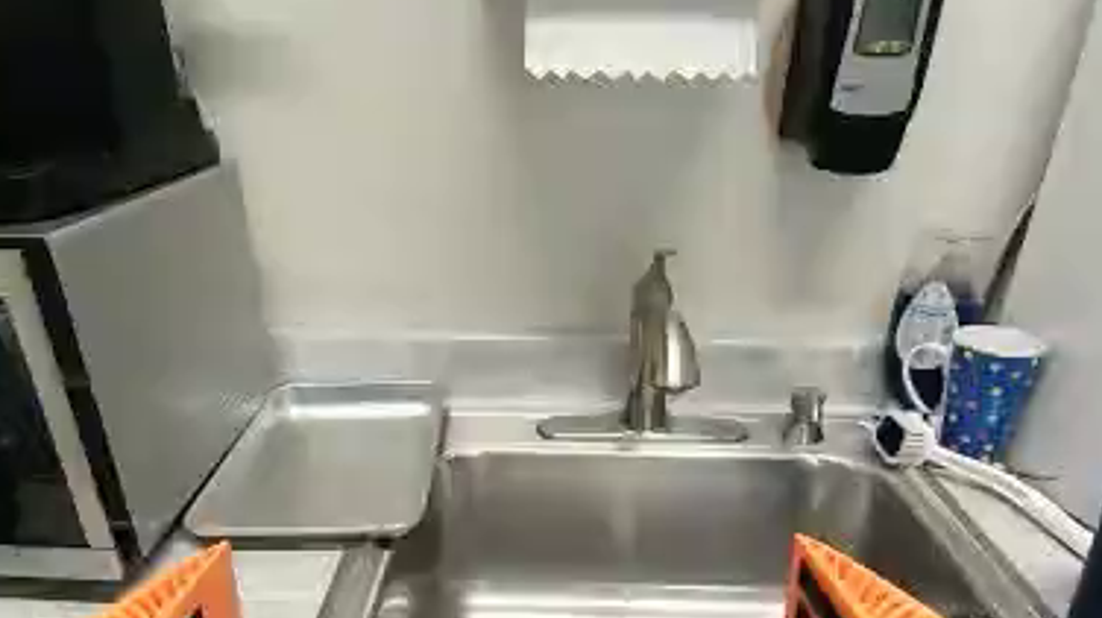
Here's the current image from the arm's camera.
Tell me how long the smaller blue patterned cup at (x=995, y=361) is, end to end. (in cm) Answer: 14.0 cm
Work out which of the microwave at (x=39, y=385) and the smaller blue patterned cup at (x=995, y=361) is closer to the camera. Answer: the microwave
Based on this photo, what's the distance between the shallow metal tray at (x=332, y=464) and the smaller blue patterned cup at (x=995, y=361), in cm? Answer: 72.5 cm
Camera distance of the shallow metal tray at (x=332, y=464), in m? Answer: 0.801 m
